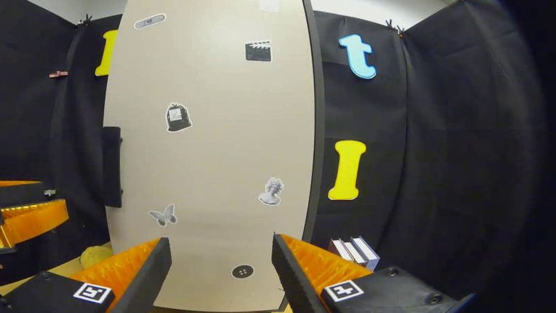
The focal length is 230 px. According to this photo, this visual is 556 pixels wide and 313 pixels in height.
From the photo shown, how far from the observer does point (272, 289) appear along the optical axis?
0.353m

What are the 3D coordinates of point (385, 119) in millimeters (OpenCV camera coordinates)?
(531, -181, 964)

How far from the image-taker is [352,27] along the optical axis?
92.1cm

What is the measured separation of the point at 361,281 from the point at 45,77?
1.270 meters

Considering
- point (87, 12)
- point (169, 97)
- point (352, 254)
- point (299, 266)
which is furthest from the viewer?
point (87, 12)

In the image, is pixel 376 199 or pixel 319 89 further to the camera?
pixel 376 199

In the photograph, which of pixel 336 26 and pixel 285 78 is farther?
pixel 336 26

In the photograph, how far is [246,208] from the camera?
325 millimetres

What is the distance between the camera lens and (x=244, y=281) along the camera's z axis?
1.123 feet

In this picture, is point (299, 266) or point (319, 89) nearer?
point (299, 266)

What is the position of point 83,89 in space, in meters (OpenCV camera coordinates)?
(-0.863, -0.343, 0.661)

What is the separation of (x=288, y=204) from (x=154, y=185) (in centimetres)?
20.7

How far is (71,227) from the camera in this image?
2.157 ft

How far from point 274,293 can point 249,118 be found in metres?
0.370

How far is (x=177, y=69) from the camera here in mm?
285

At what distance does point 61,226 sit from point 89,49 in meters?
1.040

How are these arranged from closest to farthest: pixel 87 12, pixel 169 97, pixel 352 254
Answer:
pixel 169 97 → pixel 352 254 → pixel 87 12

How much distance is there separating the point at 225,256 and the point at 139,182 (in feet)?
0.657

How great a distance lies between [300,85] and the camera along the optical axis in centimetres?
31.7

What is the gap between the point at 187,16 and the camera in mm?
279

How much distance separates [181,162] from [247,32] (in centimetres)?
26.0

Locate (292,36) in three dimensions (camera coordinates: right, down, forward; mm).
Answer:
(37, -219, 313)

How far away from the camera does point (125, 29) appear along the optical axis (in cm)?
25.3
